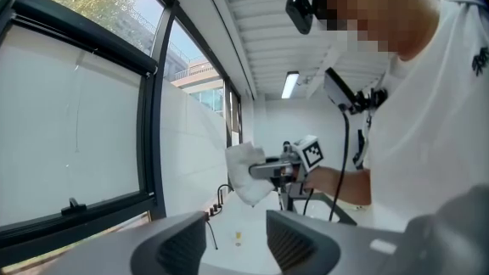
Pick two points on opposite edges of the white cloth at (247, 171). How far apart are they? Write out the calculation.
True size ≈ 14.8 cm
Edge pixels: (240, 144), (257, 202)
Size in pixels = √((257 − 240)² + (202 − 144)²) = 60 px
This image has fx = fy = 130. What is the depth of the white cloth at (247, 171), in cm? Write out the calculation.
Distance from the camera = focal length × true size / size in pixels = 130 × 14.8 / 60 = 32.1 cm
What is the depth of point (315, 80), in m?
1.967
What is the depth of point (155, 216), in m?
0.612
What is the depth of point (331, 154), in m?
2.399
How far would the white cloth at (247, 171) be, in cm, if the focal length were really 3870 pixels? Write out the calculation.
Distance from the camera = focal length × true size / size in pixels = 3870 × 14.8 / 60 = 954.6 cm
